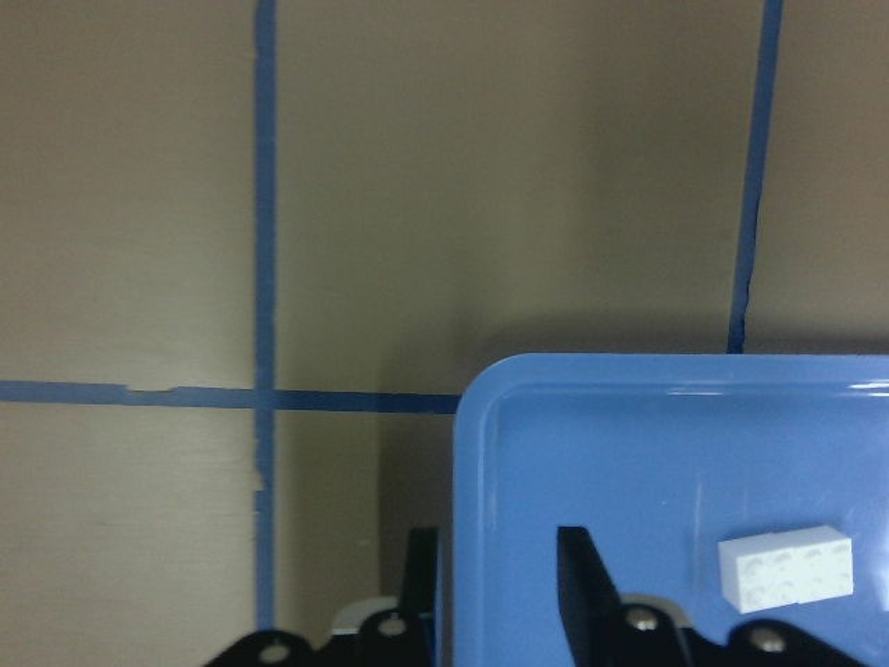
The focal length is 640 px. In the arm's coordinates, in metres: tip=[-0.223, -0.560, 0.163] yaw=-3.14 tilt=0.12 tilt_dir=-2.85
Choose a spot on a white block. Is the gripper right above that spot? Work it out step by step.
White block: at (770, 570)
Spot straight below the gripper: (436, 424)
Gap right in the picture: about 0.171 m
Gap up in the picture: about -0.081 m
Picture right, in the arm's axes = (cos(yaw), sin(yaw)) = (cos(-3.14), sin(-3.14)) = (-1.000, -0.002)
Picture up, in the arm's axes = (-sin(yaw), cos(yaw)) = (0.002, -1.000)
Move = gap right * picture right + gap up * picture up = 0.171 * (-1.000, -0.002) + (-0.081) * (0.002, -1.000) = (-0.171, 0.081) m
Target = tip + move = (-0.223, -0.560) + (-0.171, 0.081) = (-0.394, -0.479) m
Length of the move = sqrt((-0.171)^2 + 0.081^2) = 0.189 m
Lined up (within 0.02 m)? 0.189 >= 0.02, so no
